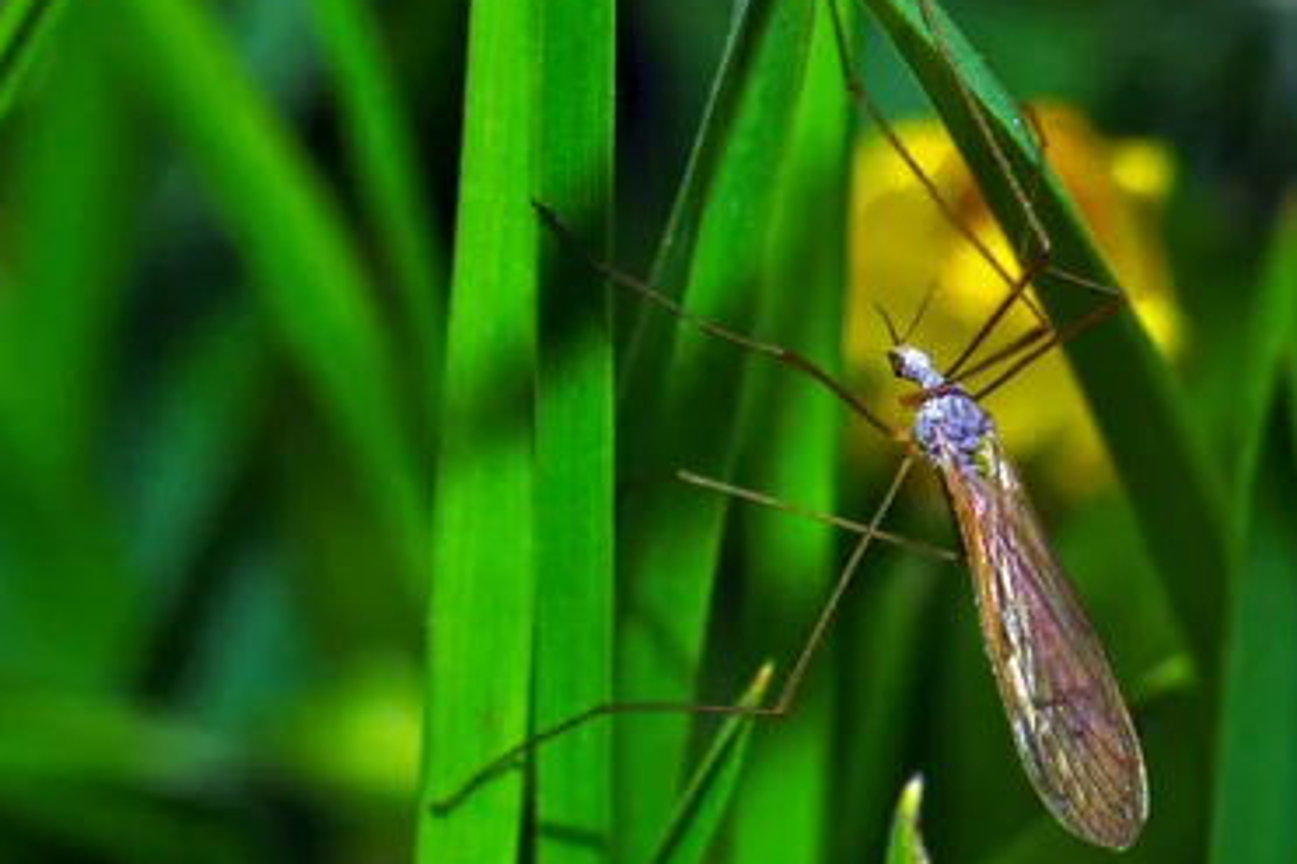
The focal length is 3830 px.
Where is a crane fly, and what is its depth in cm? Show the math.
Position in the image: (1029, 620)
Opposite edges: (907, 344), (1123, 848)
Apparent span = √((1123 - 907)² + (848 - 344)²) = 548 px
True span ≈ 1.8 cm
Distance = focal length × true span / apparent span = 3830 × 1.8 / 548 = 12.6 cm
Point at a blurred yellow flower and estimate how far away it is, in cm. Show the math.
Position in the image: (977, 288)
Opposite edges: (854, 176), (1172, 355)
Apparent span = √((1172 - 854)² + (355 - 176)²) = 365 px
True span ≈ 1.5 cm
Distance = focal length × true span / apparent span = 3830 × 1.5 / 365 = 15.7 cm
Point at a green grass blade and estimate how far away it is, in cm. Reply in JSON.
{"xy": [679, 855], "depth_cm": 9.8}
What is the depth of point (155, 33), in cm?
13.9
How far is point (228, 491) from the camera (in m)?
0.175
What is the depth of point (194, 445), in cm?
17.7
